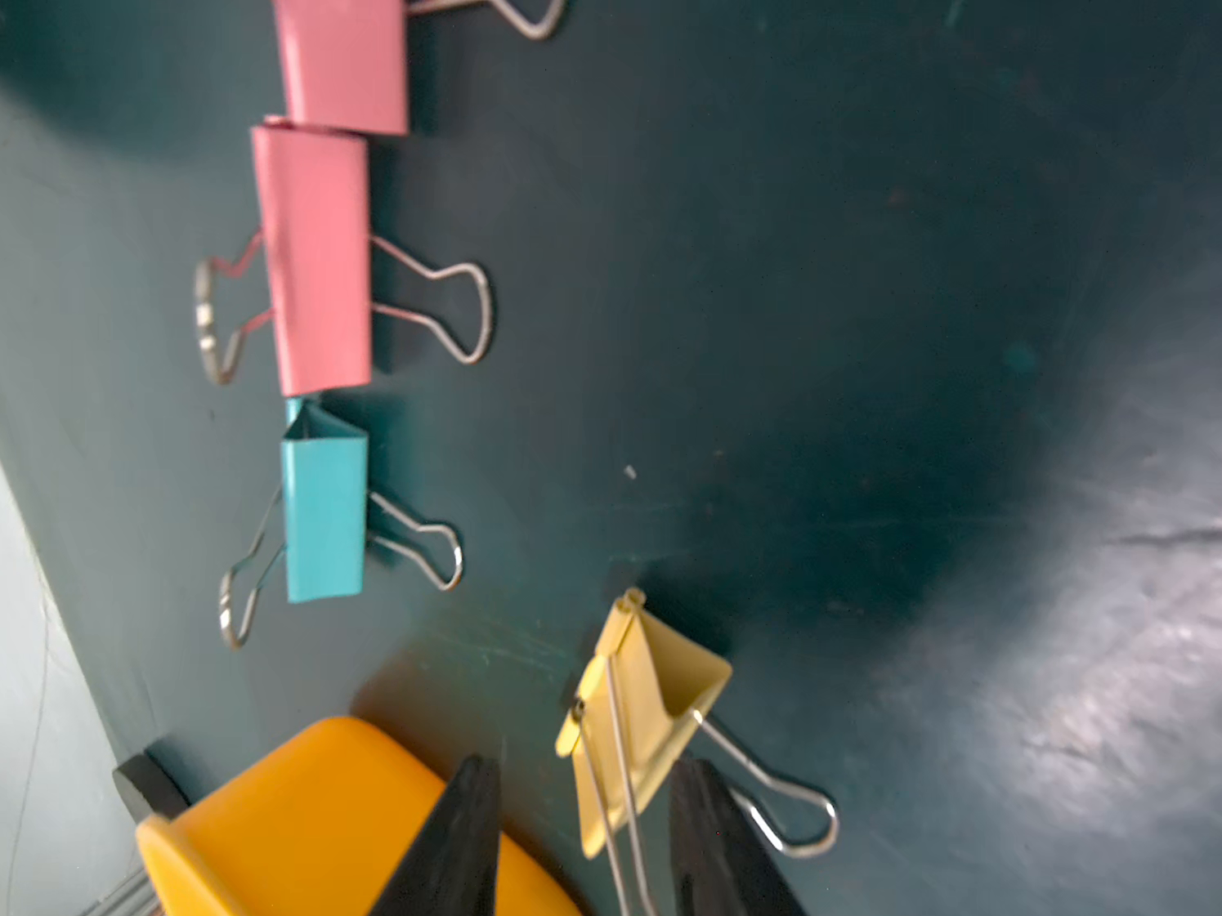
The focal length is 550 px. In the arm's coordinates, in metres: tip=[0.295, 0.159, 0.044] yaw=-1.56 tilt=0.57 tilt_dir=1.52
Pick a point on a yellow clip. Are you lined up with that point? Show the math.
Yellow clip: at (673, 676)
Where the gripper would land: (617, 723)
Error right in the image ≈ 0.008 m
Error up in the image ≈ 0.010 m
Image right, in the arm's axes = (cos(yaw), sin(yaw)) = (cos(-1.56), sin(-1.56)) = (0.011, -1.000)
Image up, in the arm's axes = (-sin(yaw), cos(yaw)) = (1.000, 0.011)
Move = error right × image right + error up × image up = 0.008 × (0.011, -1.000) + 0.010 × (1.000, 0.011) = (0.010, -0.008) m
Target = tip + move = (0.295, 0.159) + (0.010, -0.008) = (0.305, 0.151) m
Distance to move = √(0.010² + (-0.008)²) = 0.013 m
Lined up (within 0.02 m)? 0.013 < 0.02, so yes
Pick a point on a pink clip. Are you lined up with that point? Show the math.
Pink clip: at (340, 38)
Where the gripper would land: (617, 723)
Error right in the image ≈ -0.065 m
Error up in the image ≈ 0.112 m
Image right, in the arm's axes = (cos(yaw), sin(yaw)) = (cos(-1.56), sin(-1.56)) = (0.011, -1.000)
Image up, in the arm's axes = (-sin(yaw), cos(yaw)) = (1.000, 0.011)
Move = error right × image right + error up × image up = -0.065 × (0.011, -1.000) + 0.112 × (1.000, 0.011) = (0.111, 0.066) m
Target = tip + move = (0.295, 0.159) + (0.111, 0.066) = (0.406, 0.225) m
Distance to move = √(0.111² + 0.066²) = 0.129 m
Lined up (within 0.02 m)? 0.129 ≥ 0.02, so no
